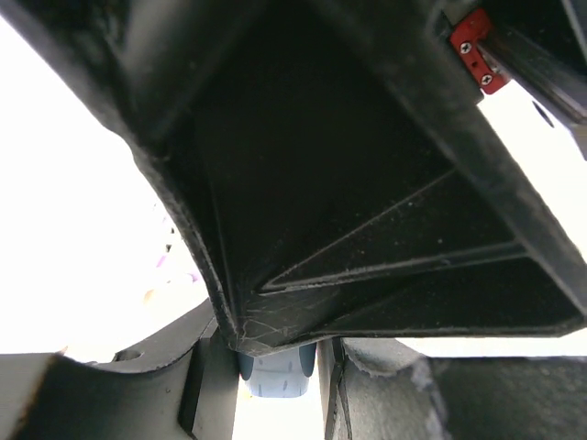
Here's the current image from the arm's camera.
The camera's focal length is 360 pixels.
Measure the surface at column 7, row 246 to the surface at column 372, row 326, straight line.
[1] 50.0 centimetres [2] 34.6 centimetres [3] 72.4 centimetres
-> 1
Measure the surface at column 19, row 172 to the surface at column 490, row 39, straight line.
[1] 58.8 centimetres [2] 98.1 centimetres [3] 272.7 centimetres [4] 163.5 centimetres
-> 1
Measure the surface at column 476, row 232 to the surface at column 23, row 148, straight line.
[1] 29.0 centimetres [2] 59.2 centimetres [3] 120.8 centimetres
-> 2
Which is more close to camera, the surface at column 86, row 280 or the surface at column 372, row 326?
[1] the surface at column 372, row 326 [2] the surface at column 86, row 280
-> 1
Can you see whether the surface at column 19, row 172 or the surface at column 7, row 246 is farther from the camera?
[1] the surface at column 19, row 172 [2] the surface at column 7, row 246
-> 1
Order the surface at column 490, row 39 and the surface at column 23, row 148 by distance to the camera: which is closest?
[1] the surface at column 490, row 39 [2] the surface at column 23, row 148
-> 1
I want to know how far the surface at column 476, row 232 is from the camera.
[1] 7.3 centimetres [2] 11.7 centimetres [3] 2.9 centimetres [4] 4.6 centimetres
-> 4
